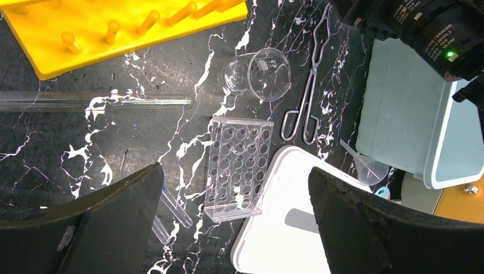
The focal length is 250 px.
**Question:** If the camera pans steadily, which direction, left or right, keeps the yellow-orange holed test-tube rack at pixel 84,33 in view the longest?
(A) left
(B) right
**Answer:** (A) left

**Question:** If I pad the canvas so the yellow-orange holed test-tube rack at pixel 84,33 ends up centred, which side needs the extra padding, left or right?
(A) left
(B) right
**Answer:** (A) left

